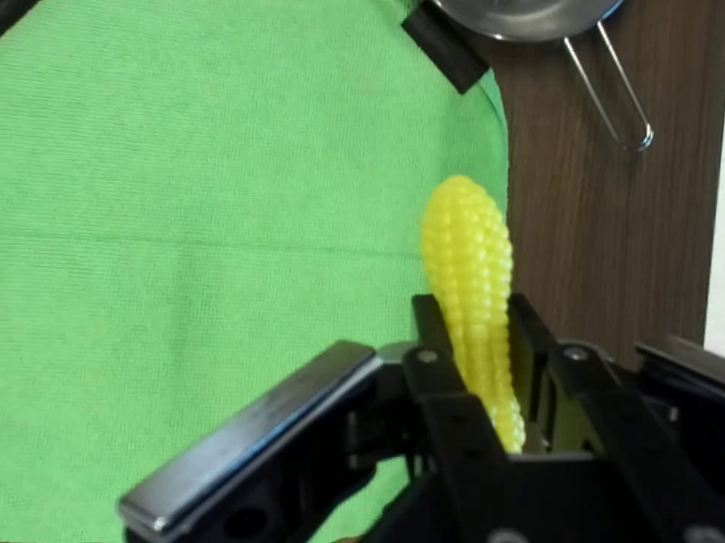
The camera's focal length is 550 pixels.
Question: Give a pixel on a bright-yellow toy corn cob, and its distance along the optical axis in centimeters.
Answer: 468,234, 16.1 cm

Question: Work out how far pixel 380,139 is from the camera's viewpoint. (in centimeters)
Answer: 28.1 cm

Question: Can you see the towel? Write 1 for yes and 0 for no.
Answer: 1

Question: What's the z-distance of pixel 243,157 from the camera in centimeters?
Answer: 27.4 cm

